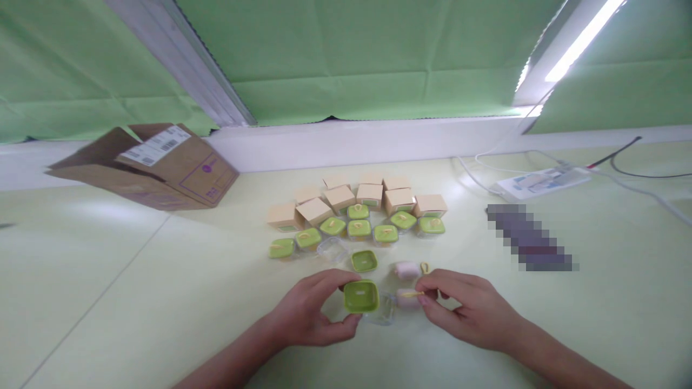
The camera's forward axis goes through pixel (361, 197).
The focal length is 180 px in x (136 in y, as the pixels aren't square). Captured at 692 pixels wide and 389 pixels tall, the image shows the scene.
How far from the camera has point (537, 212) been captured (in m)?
0.345

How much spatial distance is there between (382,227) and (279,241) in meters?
0.190

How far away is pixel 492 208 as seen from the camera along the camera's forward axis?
0.393 metres

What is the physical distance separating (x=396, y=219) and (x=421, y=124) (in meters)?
0.335

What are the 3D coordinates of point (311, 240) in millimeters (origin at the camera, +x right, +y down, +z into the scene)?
(-90, 105, 320)

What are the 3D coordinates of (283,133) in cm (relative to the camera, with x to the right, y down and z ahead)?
(-19.6, -21.4, 44.5)

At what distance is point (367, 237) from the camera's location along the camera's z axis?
33.9 centimetres

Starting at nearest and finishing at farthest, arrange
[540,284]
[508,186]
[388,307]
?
1. [388,307]
2. [540,284]
3. [508,186]

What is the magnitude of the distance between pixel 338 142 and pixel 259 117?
27.1 centimetres

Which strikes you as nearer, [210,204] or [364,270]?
[364,270]

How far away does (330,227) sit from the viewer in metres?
0.334

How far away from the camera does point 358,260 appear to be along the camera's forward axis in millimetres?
325

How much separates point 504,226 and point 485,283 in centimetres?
25.0

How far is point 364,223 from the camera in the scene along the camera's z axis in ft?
1.111

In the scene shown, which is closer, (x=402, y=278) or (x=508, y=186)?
(x=402, y=278)

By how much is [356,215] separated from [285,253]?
0.512 ft

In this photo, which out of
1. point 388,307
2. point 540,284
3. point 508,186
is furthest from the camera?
point 508,186

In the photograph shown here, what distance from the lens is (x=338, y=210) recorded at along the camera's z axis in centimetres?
37.9

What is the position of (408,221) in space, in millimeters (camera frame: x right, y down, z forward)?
(92, 62, 337)

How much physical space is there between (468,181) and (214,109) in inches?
27.20

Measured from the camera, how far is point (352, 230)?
1.081 feet

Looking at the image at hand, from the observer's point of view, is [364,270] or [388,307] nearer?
[388,307]

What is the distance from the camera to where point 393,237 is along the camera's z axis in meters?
0.319
